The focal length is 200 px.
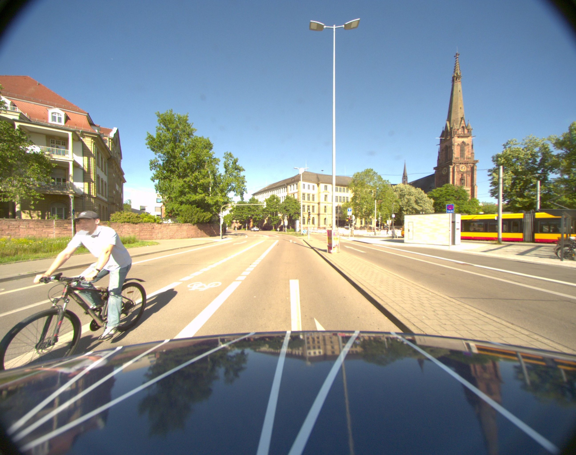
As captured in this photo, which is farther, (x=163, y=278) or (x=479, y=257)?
(x=479, y=257)

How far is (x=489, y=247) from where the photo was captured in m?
16.8

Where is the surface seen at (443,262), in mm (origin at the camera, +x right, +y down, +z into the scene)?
(7712, 1616, 10088)

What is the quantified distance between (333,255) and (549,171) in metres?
58.6

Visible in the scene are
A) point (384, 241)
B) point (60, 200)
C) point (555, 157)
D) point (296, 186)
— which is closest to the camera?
point (384, 241)

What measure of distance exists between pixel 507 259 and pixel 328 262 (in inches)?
387

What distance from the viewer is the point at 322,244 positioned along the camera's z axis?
1725 centimetres

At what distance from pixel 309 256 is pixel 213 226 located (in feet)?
96.5

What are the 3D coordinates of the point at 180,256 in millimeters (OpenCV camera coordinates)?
(-6942, 1719, 12938)

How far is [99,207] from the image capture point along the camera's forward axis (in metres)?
33.3

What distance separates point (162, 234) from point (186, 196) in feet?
25.6

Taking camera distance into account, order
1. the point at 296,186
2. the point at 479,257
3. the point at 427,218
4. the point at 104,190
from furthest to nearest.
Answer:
the point at 296,186 → the point at 104,190 → the point at 427,218 → the point at 479,257

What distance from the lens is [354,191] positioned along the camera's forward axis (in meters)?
73.2

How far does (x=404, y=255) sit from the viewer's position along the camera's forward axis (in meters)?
12.3

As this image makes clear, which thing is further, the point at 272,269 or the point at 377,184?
the point at 377,184

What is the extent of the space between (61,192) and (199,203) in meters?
16.2

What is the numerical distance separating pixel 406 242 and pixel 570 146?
151ft

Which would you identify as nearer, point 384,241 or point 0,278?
point 0,278

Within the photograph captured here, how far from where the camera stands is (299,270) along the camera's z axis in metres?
7.89

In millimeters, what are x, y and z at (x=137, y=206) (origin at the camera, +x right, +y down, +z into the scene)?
(-55872, -8498, 74359)

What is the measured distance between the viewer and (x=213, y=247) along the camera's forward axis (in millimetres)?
18227

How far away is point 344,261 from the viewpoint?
8.93 m

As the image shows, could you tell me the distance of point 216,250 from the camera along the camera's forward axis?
1591 centimetres
